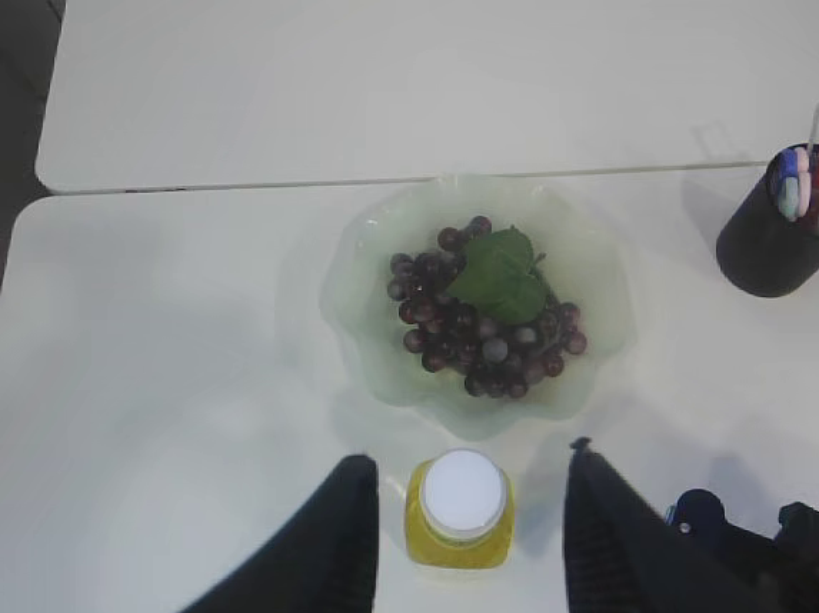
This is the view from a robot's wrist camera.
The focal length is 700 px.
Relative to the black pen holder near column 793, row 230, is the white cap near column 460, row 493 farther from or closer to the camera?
Closer.
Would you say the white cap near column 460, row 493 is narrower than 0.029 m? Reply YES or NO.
NO.
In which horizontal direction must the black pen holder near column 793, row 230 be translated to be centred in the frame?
Left.
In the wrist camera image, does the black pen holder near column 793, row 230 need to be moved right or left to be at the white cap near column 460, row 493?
Left.
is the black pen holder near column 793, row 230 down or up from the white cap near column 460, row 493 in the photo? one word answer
Up.
